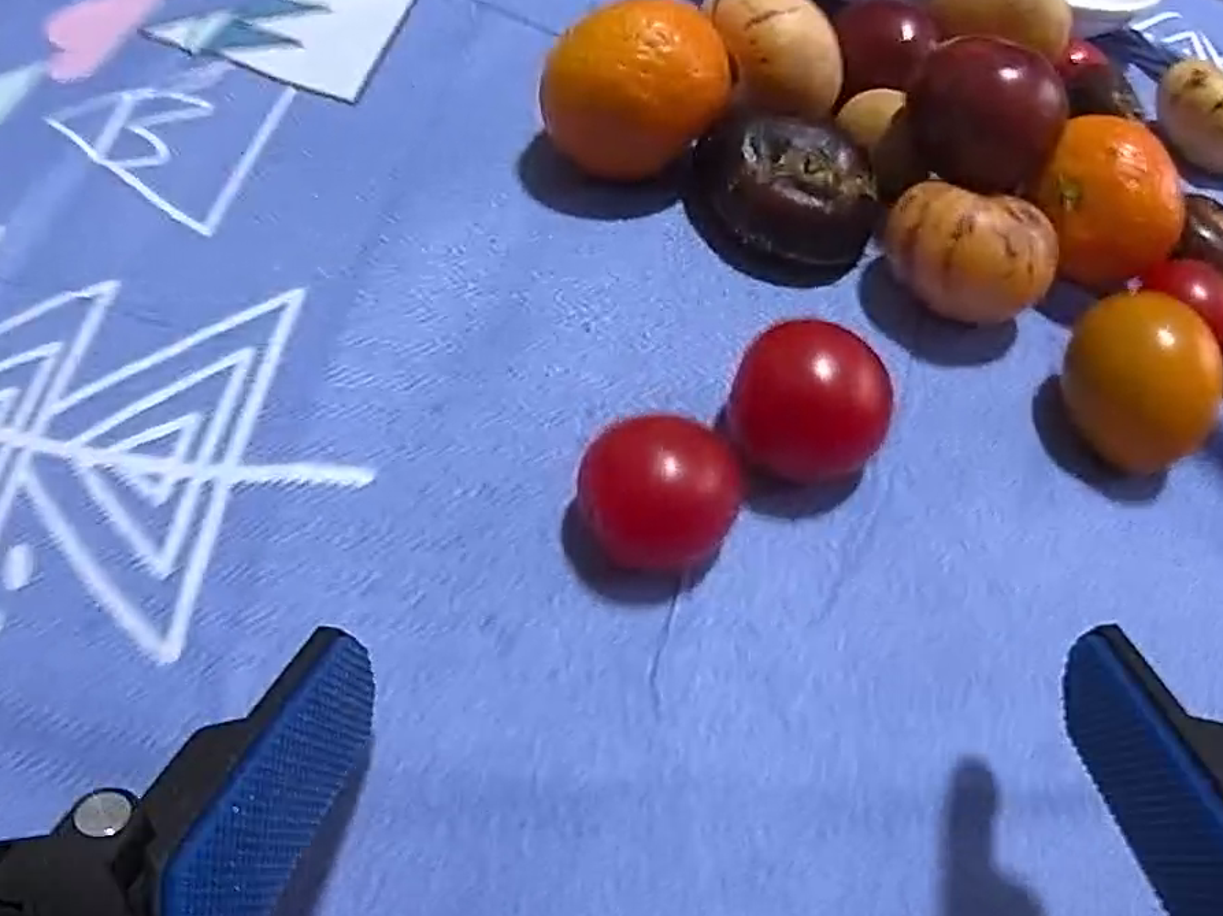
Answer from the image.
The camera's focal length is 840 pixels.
**Question:** Edge to edge, how wide is the red tomato near [808, 399]?
**Answer:** 2.9 cm

**Question:** Which of the two, the orange fruit near [633, 78] or the red tomato near [808, 399], is further from the camera?
**Answer:** the orange fruit

